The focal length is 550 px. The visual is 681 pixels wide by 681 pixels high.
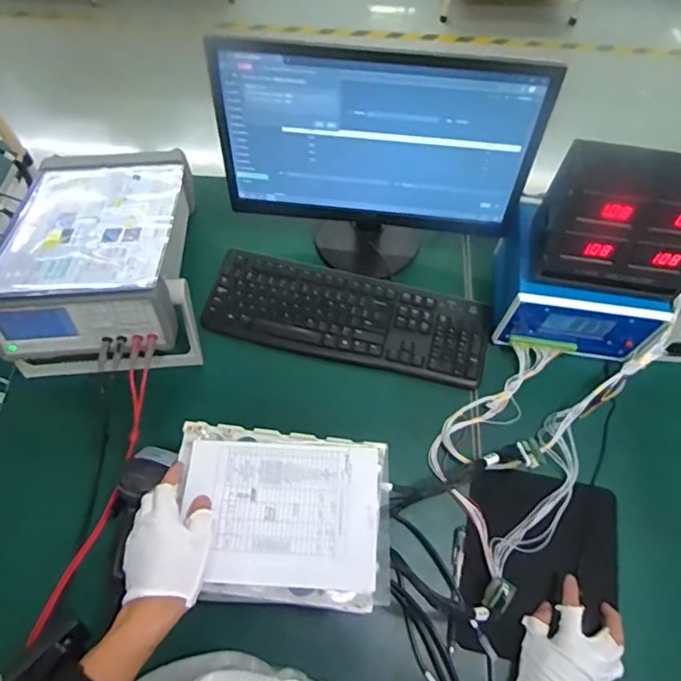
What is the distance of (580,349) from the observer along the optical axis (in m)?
0.822

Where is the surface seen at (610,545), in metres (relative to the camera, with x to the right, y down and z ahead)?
(0.351, 0.266, 0.712)

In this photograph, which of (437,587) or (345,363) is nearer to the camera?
(437,587)

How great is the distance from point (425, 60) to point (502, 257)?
0.337m

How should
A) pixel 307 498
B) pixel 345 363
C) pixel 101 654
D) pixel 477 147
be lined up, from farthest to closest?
pixel 345 363, pixel 477 147, pixel 307 498, pixel 101 654

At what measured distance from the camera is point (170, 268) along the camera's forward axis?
2.430 ft

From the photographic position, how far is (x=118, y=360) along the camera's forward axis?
71.7 centimetres

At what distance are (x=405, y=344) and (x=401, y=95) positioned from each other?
349mm

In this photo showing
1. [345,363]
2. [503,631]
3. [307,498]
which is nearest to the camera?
[307,498]

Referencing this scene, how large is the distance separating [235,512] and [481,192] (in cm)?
54.9

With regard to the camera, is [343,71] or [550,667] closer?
[550,667]

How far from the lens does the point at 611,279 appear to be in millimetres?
705

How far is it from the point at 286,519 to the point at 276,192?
48.7 centimetres

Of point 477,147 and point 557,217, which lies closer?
point 557,217

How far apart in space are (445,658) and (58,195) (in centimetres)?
82.0

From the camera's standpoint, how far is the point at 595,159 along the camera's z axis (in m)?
0.621

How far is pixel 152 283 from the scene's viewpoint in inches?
26.61

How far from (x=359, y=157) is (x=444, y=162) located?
12.0cm

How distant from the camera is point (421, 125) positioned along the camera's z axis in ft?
2.403

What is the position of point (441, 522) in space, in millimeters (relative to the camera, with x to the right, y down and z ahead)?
(136, 246, 740)

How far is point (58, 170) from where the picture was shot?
868 millimetres

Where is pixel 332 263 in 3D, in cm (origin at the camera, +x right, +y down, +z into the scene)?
(-1.3, -13.2, 93.9)

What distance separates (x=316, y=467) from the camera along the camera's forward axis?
2.010ft
